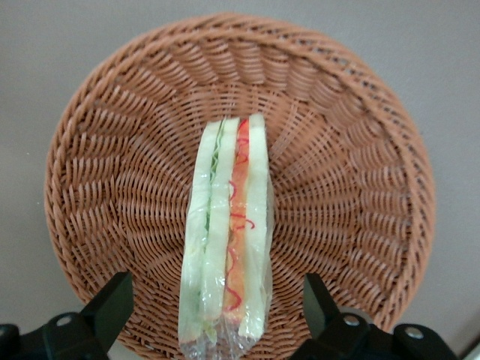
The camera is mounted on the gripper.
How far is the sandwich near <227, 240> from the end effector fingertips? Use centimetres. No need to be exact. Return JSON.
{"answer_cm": 2}
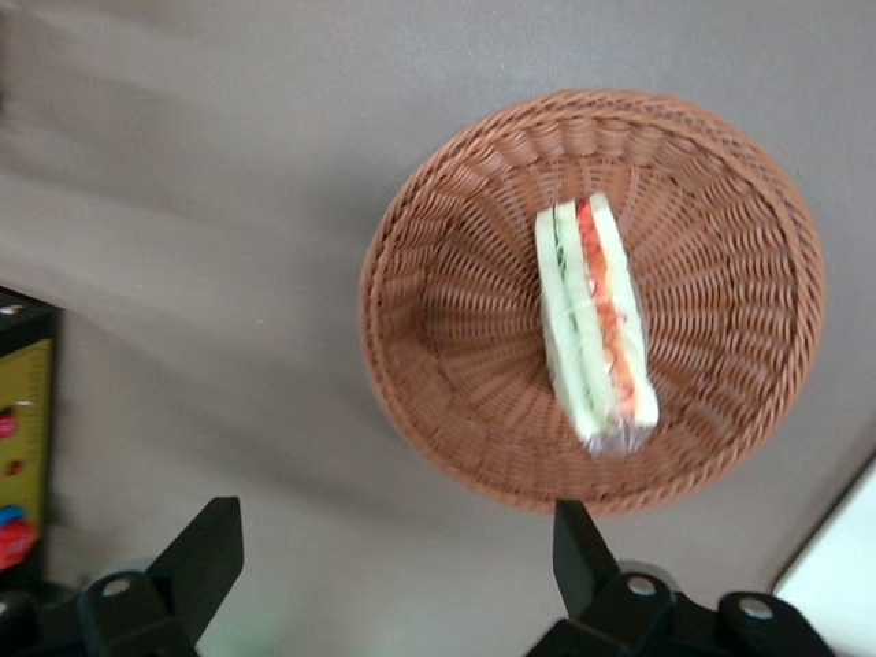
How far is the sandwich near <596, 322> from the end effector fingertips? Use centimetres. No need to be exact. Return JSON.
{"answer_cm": 18}
